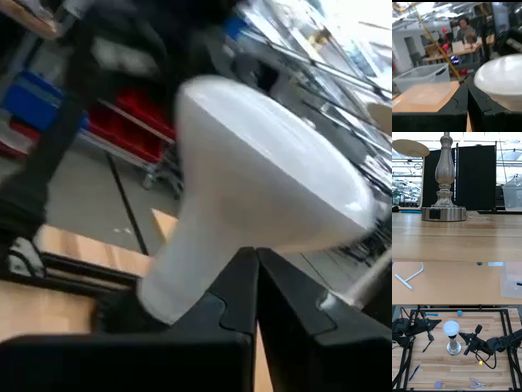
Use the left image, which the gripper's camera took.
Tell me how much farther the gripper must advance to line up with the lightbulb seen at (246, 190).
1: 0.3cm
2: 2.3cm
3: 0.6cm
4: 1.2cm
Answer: 2
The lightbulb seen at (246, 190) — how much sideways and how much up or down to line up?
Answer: 0.1cm left and 1.4cm up
